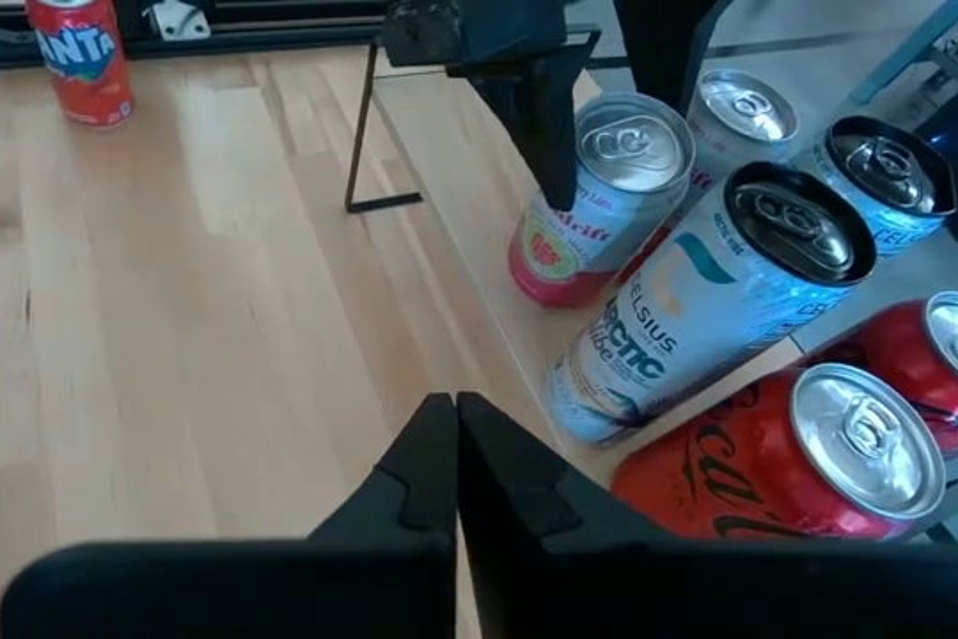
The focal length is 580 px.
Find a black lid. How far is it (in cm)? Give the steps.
Pixel: (797, 220)
Edges: (731, 178), (870, 271)
Apparent size = sqrt((870 - 731)^2 + (271 - 178)^2) = 167 px
Actual size ≈ 5.4 cm
Distance from the camera = focal length * actual size / apparent size = 580 * 5.4 / 167 = 18.8 cm
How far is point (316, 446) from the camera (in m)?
0.432
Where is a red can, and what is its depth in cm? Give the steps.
Pixel: (59, 29)
Edges: (49, 68), (121, 50)
Apparent size = sqrt((121 - 49)^2 + (68 - 50)^2) = 74 px
Actual size ≈ 6.2 cm
Distance from the camera = focal length * actual size / apparent size = 580 * 6.2 / 74 = 48.6 cm
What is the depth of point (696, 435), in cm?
23.5
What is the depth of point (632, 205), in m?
0.256
